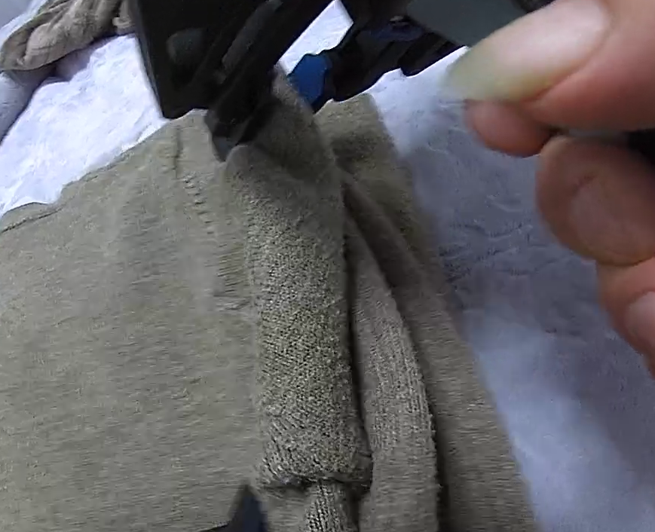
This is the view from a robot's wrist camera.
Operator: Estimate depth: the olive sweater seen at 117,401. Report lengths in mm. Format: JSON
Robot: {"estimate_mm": 134}
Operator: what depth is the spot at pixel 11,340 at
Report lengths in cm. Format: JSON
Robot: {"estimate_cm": 16.7}
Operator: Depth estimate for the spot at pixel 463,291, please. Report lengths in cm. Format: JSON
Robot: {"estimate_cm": 15.1}
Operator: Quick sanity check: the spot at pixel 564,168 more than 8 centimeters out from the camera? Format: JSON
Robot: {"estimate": false}
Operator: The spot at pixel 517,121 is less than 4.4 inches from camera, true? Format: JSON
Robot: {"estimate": true}
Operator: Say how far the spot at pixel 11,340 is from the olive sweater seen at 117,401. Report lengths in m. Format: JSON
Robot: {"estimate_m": 0.078}
